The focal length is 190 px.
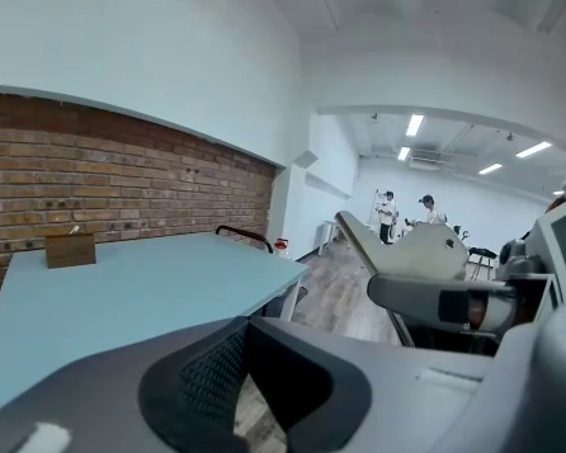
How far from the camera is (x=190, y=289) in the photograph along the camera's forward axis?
21.12 inches

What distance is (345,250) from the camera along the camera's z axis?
4511 mm

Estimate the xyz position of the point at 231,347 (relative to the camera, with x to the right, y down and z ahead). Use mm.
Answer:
(-23, 60, 83)

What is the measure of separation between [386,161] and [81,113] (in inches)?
266.33

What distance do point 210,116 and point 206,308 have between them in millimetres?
1013

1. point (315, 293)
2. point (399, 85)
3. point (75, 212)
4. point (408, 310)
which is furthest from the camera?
point (315, 293)

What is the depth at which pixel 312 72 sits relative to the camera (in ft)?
5.819

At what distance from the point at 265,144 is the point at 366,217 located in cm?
531.5

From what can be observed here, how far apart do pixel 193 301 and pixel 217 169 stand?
102.0 centimetres

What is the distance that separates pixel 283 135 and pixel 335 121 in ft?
6.744

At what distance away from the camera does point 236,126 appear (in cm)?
116.1

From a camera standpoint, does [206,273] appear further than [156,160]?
No

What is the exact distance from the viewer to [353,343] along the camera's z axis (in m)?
0.080

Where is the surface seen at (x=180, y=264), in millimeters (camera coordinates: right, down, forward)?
(-408, 159, 693)

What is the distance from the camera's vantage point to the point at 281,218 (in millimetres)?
1999

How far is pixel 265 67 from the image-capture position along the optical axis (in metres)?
1.287

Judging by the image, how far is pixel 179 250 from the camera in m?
0.834

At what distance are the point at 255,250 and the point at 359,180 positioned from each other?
5800 mm

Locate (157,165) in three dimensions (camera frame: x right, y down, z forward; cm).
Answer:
(-66.4, -33.5, 85.9)

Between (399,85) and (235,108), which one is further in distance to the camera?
(399,85)

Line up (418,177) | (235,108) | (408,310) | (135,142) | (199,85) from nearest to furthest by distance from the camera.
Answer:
(408,310) → (135,142) → (199,85) → (235,108) → (418,177)

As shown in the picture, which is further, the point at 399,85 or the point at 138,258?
the point at 399,85

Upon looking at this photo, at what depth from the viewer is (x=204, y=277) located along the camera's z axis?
0.642 metres
